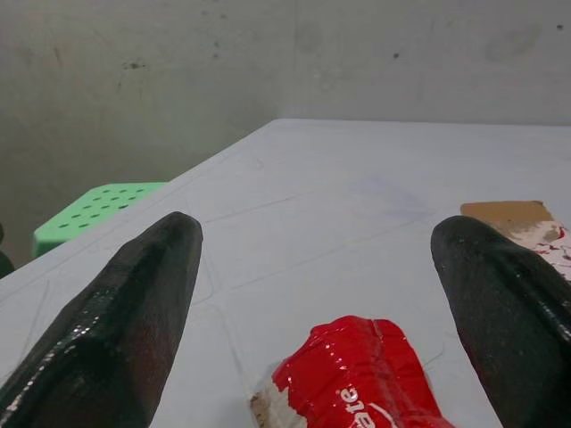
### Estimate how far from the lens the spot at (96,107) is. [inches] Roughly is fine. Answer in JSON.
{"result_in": 36}

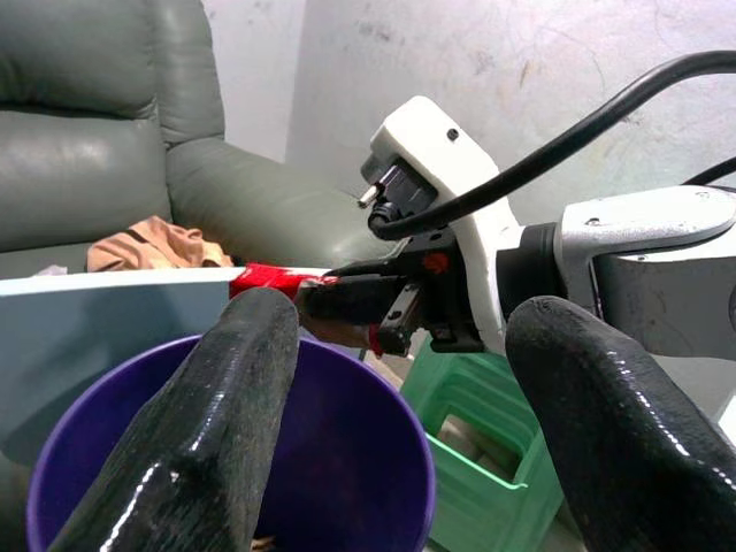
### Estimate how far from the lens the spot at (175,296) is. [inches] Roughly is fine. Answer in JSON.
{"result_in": 17}

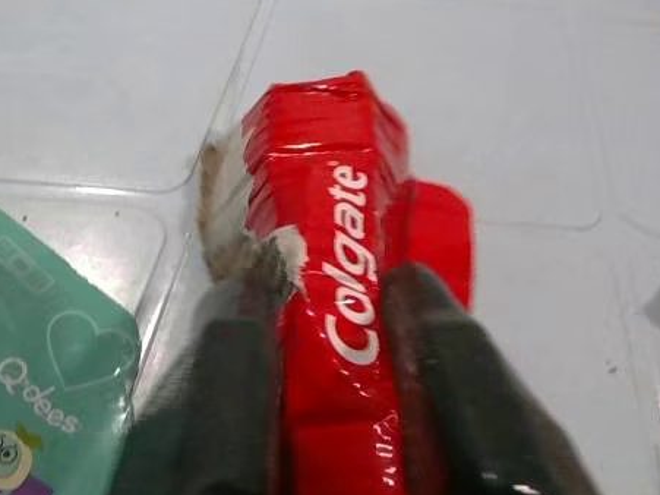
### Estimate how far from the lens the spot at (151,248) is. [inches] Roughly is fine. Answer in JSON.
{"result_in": 5}

